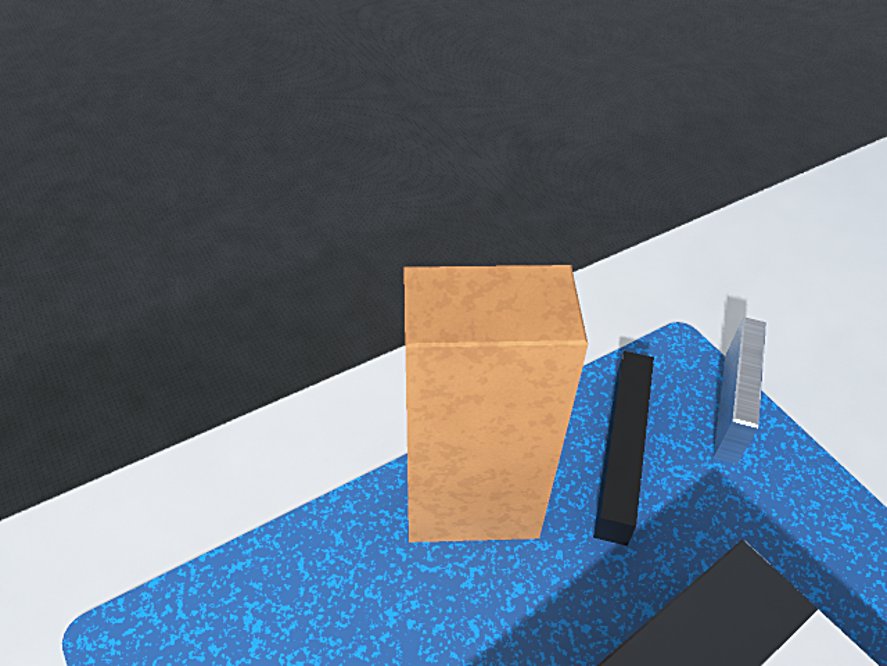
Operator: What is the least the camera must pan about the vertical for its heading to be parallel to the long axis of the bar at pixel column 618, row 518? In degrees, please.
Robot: 13°
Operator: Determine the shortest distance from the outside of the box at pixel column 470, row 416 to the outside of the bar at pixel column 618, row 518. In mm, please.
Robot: 20 millimeters
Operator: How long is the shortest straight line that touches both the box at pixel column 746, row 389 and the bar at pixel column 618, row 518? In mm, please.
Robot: 29 millimeters
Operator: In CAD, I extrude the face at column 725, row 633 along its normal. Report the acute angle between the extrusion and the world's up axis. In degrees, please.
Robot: 0°
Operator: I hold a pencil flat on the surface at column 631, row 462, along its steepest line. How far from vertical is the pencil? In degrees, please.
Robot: 90°
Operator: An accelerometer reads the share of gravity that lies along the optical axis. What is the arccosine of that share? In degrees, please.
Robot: 41°
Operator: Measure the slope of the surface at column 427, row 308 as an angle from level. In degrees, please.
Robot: 0°
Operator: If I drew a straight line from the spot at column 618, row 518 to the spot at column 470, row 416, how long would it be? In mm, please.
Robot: 84 millimeters
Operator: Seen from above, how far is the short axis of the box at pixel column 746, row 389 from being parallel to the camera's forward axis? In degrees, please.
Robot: 72°
